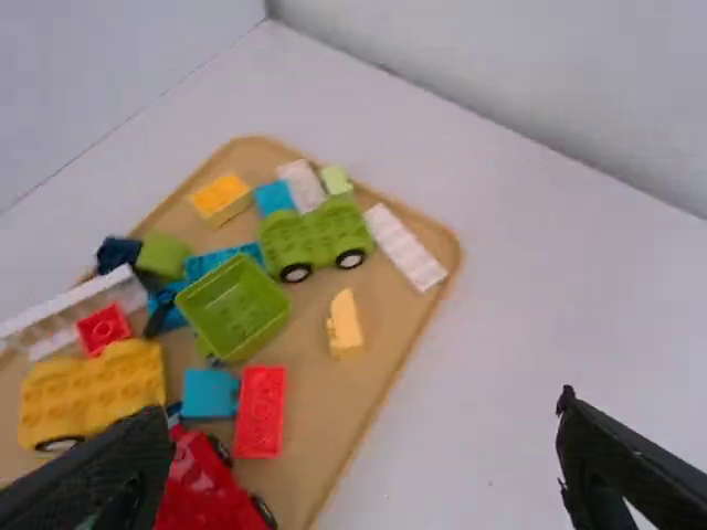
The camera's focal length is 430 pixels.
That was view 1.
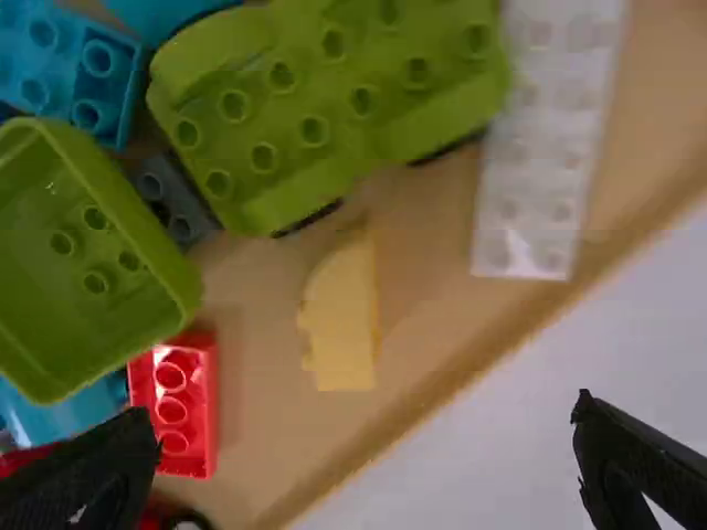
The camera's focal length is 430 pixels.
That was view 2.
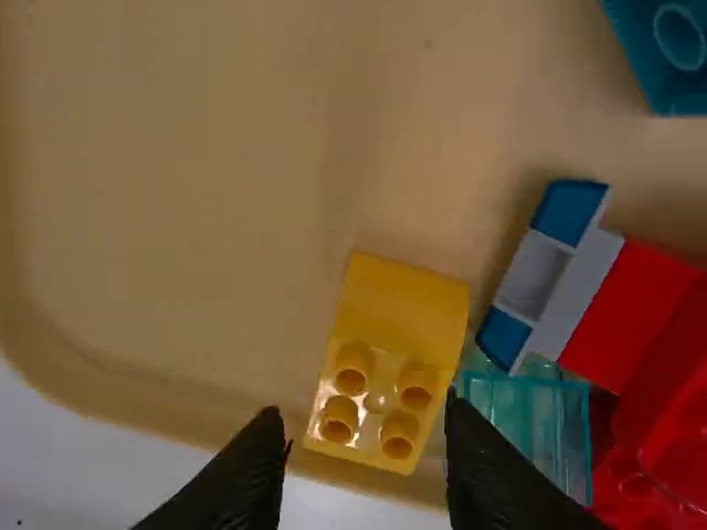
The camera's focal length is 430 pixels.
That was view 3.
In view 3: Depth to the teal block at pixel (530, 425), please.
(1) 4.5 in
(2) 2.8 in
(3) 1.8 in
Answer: (1)
